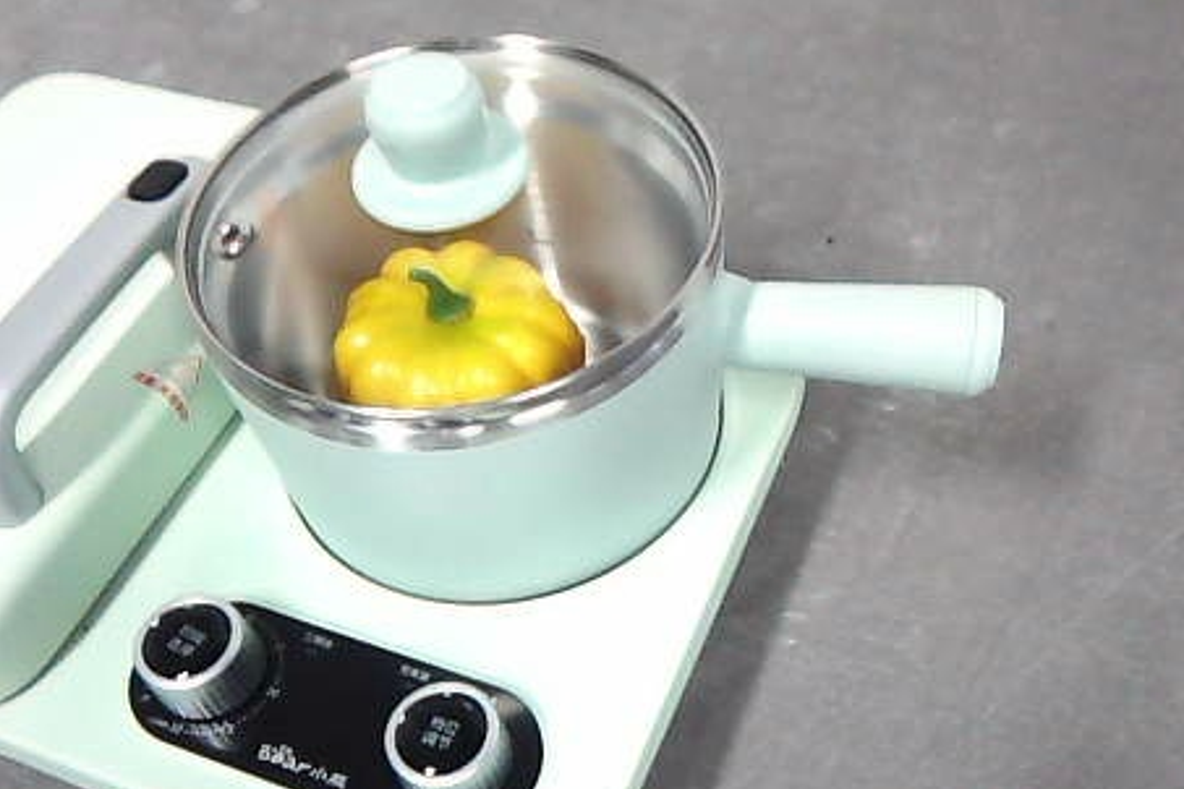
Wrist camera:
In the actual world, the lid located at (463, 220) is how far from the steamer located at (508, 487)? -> 72 millimetres
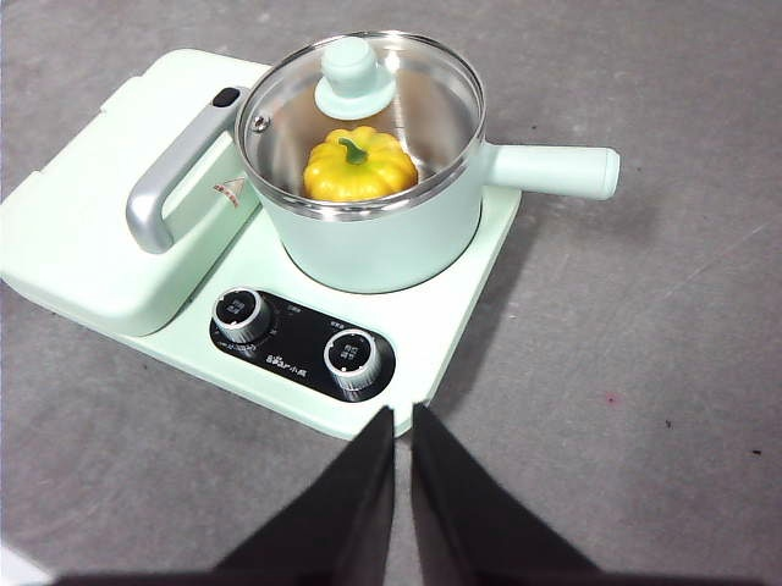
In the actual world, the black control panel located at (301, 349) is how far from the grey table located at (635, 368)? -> 232 millimetres
